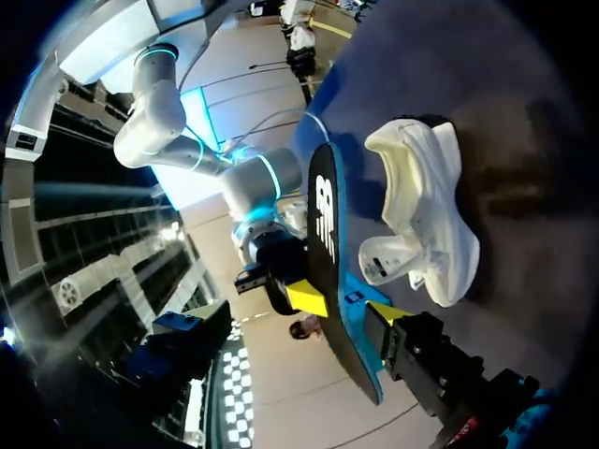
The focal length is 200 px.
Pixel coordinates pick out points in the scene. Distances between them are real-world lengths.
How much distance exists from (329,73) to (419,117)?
29.7 centimetres

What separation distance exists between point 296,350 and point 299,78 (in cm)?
339.7

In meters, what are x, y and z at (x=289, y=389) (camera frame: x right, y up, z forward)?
(-0.095, -1.813, 1.693)

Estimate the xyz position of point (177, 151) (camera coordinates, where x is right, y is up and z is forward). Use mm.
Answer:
(-330, 213, 438)

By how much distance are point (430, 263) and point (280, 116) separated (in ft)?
7.549

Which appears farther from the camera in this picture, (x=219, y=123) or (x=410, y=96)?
(x=219, y=123)

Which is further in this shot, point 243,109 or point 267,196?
point 243,109

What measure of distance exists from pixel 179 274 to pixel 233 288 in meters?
3.917

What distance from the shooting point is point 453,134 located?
17.5 centimetres

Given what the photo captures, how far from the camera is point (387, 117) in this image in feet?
0.963

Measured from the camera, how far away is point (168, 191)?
1.559 meters

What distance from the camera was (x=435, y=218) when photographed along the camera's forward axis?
0.188m

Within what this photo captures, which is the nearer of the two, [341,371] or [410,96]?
[410,96]

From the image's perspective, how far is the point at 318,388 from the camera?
1.625 meters

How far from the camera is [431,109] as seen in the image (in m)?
0.197

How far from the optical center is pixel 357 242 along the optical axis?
0.607 meters

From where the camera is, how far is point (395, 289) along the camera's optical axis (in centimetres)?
46.2

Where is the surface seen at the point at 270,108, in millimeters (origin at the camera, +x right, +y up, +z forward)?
(-325, 1402, 1971)

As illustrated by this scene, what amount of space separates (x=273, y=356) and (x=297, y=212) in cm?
185.3

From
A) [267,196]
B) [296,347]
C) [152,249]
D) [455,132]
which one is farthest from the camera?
[152,249]

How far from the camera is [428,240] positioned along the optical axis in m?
0.196

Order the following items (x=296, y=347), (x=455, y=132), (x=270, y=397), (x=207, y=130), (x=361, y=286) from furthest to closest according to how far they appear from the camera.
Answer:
(x=296, y=347), (x=270, y=397), (x=207, y=130), (x=361, y=286), (x=455, y=132)

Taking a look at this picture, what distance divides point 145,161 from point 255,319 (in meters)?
2.943
